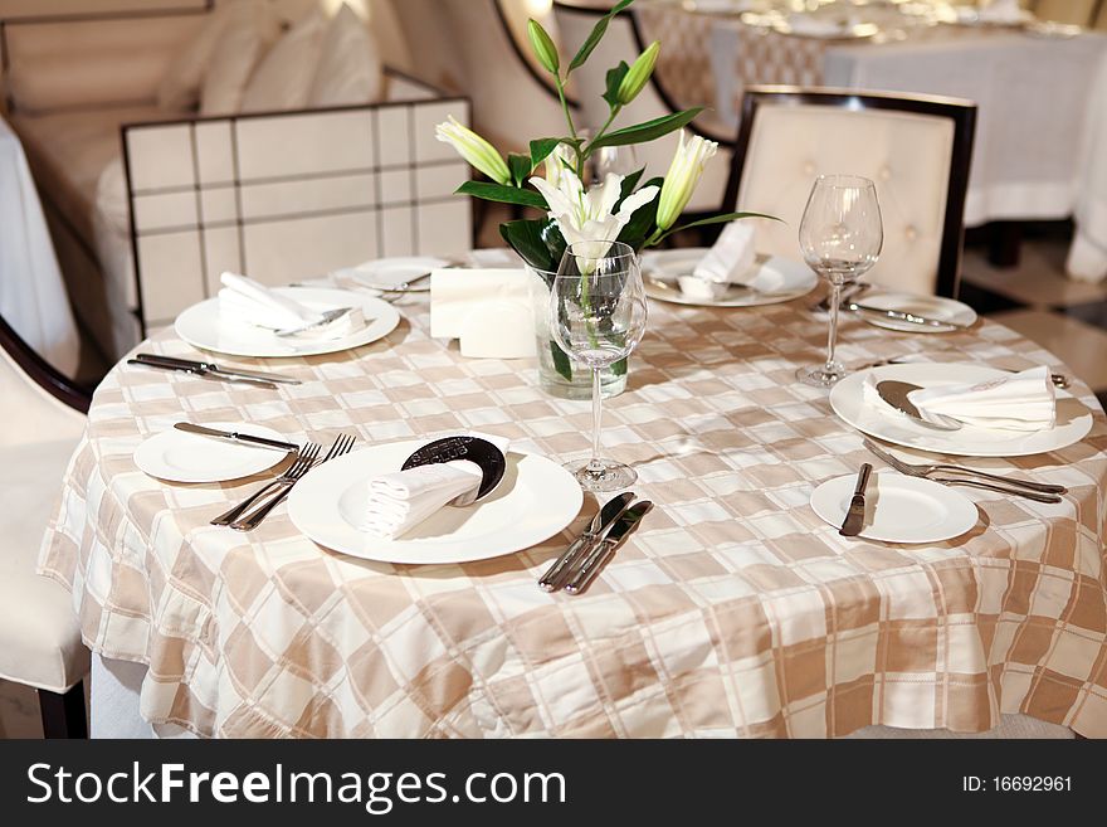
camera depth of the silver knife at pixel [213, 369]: 2.1 m
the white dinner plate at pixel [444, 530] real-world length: 0.3 m
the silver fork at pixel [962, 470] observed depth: 1.9 m
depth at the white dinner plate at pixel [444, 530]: 1.7 m
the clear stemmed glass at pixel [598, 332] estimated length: 0.2 m
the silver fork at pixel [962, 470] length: 0.2 m
